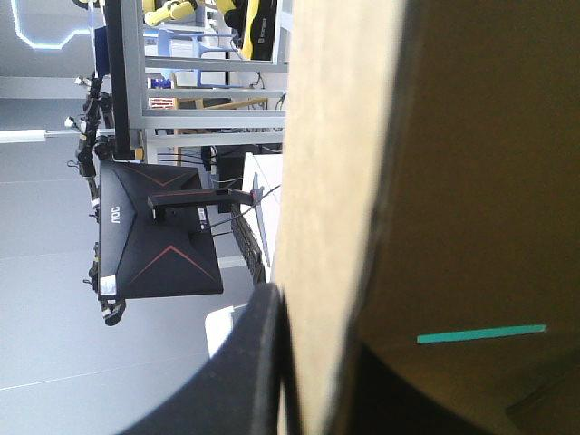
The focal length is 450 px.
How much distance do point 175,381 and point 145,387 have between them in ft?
0.590

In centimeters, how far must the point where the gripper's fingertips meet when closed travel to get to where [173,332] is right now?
317.7

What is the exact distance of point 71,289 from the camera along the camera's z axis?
123.28 inches

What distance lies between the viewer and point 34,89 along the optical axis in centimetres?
523.7

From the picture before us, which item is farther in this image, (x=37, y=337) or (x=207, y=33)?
(x=207, y=33)

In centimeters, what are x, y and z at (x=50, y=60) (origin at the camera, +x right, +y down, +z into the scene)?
(-276.9, -158.4, 531.5)

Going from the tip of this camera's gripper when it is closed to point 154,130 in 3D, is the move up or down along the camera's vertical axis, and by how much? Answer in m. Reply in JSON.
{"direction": "up", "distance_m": 0.298}

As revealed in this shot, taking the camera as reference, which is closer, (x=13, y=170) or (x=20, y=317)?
(x=20, y=317)

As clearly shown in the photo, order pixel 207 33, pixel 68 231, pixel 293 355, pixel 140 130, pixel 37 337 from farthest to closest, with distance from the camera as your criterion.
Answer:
pixel 207 33 → pixel 68 231 → pixel 37 337 → pixel 140 130 → pixel 293 355

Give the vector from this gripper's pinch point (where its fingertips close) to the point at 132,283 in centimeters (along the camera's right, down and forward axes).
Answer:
(-48.0, 24.4, 128.4)

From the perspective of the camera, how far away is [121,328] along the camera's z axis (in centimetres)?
299.5

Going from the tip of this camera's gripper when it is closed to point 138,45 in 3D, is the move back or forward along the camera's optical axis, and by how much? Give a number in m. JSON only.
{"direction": "forward", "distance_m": 1.467}

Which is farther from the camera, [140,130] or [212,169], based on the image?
[212,169]

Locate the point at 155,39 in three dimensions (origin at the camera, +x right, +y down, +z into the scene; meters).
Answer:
(-1.381, -1.646, 4.766)

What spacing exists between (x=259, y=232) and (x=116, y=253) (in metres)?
0.481

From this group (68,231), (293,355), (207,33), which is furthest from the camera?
(207,33)

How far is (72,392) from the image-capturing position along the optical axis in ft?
8.695

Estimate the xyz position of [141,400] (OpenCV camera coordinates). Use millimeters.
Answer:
(-867, 1234, 2716)

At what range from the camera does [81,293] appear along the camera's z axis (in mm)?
3123

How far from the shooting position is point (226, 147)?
2333 mm

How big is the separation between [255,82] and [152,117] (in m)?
2.040

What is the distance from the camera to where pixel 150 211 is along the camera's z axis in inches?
63.05

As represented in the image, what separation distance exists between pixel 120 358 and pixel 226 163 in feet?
4.909

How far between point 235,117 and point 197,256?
66.2 cm

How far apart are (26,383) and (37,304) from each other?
541 mm

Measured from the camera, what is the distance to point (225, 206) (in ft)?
5.596

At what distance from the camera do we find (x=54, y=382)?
266.9 cm
